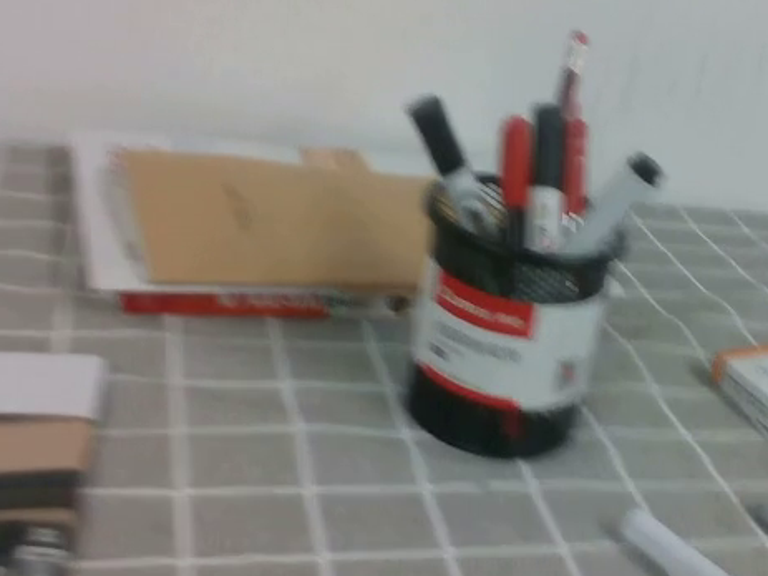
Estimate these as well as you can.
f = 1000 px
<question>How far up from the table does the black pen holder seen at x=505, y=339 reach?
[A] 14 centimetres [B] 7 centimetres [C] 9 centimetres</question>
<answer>C</answer>
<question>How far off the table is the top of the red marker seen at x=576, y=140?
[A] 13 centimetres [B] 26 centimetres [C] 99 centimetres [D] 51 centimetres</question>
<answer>A</answer>
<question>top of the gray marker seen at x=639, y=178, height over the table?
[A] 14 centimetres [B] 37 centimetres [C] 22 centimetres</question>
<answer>A</answer>
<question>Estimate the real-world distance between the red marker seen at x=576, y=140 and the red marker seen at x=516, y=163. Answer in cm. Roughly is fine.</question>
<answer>3 centimetres.</answer>
